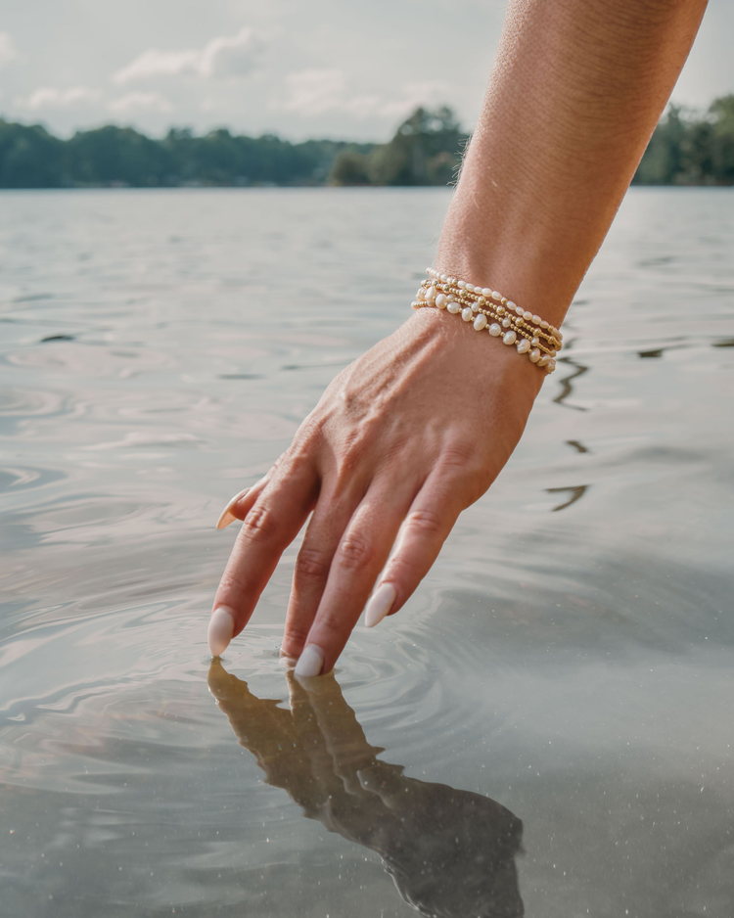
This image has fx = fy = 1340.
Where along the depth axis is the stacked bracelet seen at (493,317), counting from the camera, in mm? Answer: 556mm
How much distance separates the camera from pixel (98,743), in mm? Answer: 537mm
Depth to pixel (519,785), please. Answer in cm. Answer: 50.6cm
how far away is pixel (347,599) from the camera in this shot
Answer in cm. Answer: 52.1cm
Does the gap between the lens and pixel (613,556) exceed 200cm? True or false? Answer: False
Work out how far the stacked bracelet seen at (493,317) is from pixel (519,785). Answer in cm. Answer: 18.8cm
